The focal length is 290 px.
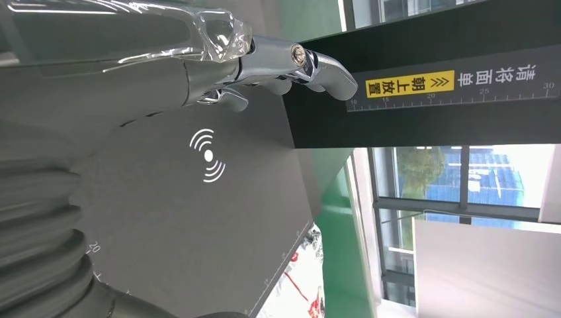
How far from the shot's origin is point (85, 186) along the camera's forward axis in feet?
0.584
